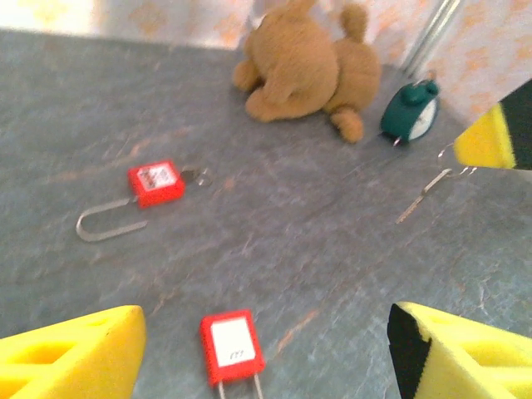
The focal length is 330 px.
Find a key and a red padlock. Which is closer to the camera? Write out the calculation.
Key: pixel (424, 193), depth ~ 45.8 cm
Red padlock: pixel (231, 347), depth ~ 23.6 cm
Depths: 23.6 < 45.8
Closer: red padlock
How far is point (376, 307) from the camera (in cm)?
31.7
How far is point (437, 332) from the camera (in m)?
0.071
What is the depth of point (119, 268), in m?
0.273
